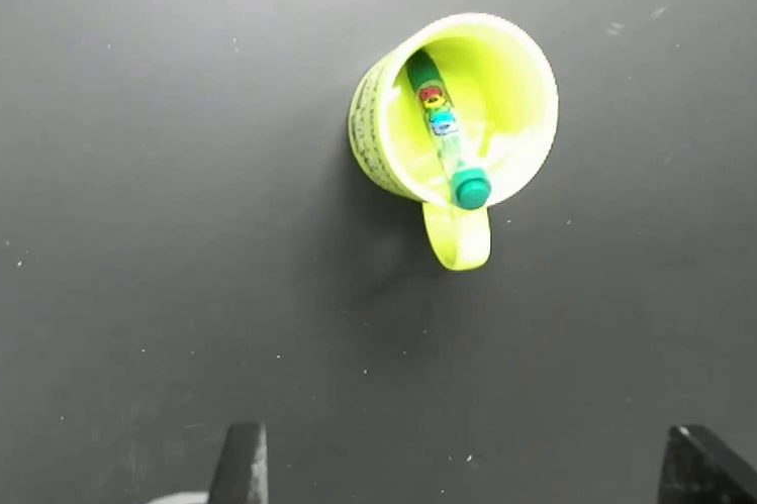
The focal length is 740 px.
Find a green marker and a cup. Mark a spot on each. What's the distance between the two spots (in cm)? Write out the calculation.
Green marker: at (467, 176), depth ≈ 34.0 cm
Cup: at (489, 58), depth ≈ 38.0 cm
Difference in the image plane ≈ 7.3 cm
Depth difference = 38.0 - 34.0 = 4.0 cm
Straight-line distance = √(difference in the image plane² + depth difference²) = √(7.3² + 4.0²) = 8.3 cm
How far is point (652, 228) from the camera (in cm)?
47.6
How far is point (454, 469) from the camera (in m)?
0.501
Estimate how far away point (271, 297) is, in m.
0.453
